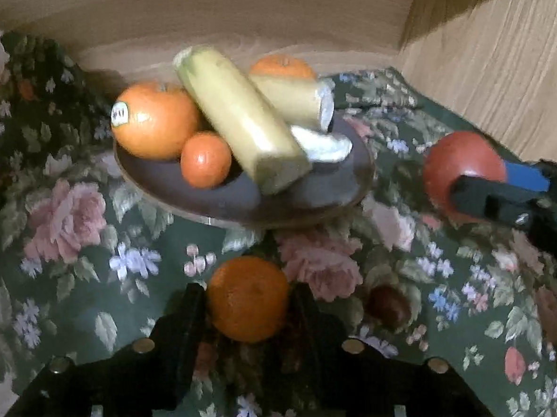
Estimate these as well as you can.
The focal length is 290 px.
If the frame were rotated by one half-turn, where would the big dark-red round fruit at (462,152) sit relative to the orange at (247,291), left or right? left
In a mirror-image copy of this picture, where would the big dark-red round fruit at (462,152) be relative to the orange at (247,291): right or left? left
